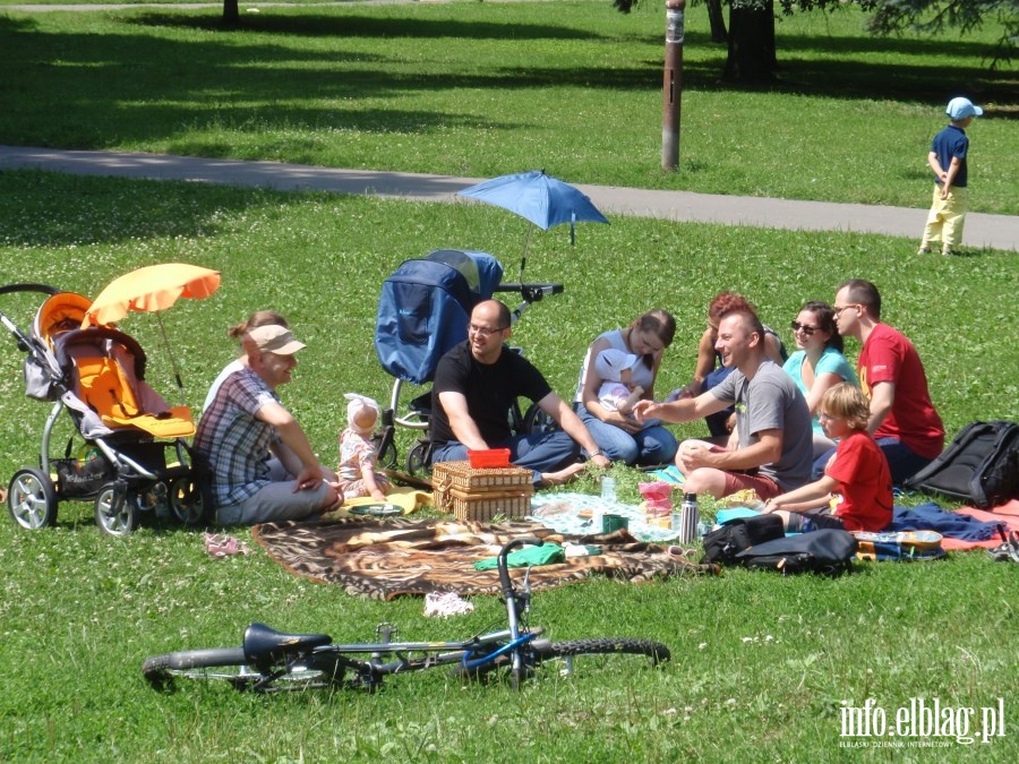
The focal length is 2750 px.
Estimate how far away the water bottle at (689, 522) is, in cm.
1470.2
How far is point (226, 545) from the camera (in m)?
14.344
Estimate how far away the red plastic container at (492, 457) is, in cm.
1596.0
